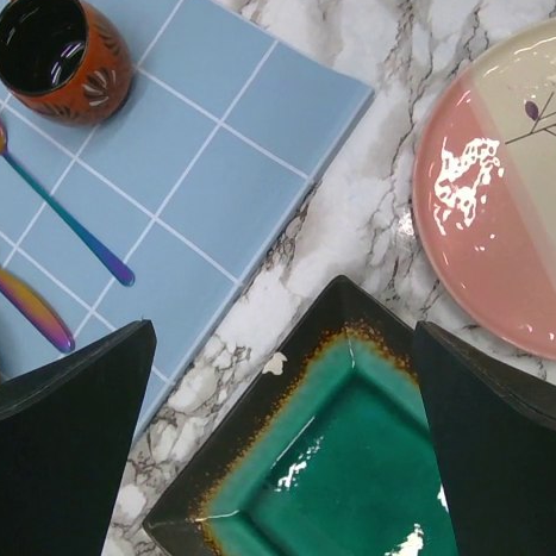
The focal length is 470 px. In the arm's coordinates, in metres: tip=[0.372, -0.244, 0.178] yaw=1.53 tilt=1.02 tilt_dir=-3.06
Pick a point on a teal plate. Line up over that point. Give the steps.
Teal plate: pixel (318, 466)
Where the gripper would land: (336, 337)
Offset right in the image ≈ -0.014 m
Offset up in the image ≈ -0.080 m
Image right, in the arm's axes = (cos(yaw), sin(yaw)) = (cos(1.53), sin(1.53)) = (0.041, 0.999)
Image up, in the arm's axes = (-sin(yaw), cos(yaw)) = (-0.999, 0.041)
Move = offset right × image right + offset up × image up = -0.014 × (0.041, 0.999) + (-0.080) × (-0.999, 0.041) = (0.079, -0.017) m
New position = tip + move = (0.372, -0.244) + (0.079, -0.017) = (0.451, -0.261) m
Distance to move = √(0.079² + (-0.017)²) = 0.081 m
Lined up before moving (within 0.02 m)? 0.081 ≥ 0.02, so no
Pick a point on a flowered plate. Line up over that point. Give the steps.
Flowered plate: pixel (545, 181)
Where the gripper would land: (336, 337)
Offset right in the image ≈ 0.127 m
Offset up in the image ≈ 0.092 m
Image right, in the arm's axes = (cos(yaw), sin(yaw)) = (cos(1.53), sin(1.53)) = (0.041, 0.999)
Image up, in the arm's axes = (-sin(yaw), cos(yaw)) = (-0.999, 0.041)
Move = offset right × image right + offset up × image up = 0.127 × (0.041, 0.999) + 0.092 × (-0.999, 0.041) = (-0.087, 0.131) m
New position = tip + move = (0.372, -0.244) + (-0.087, 0.131) = (0.285, -0.113) m
Distance to move = √((-0.087)² + 0.131²) = 0.157 m
Lined up before moving (within 0.02 m)? 0.157 ≥ 0.02, so no
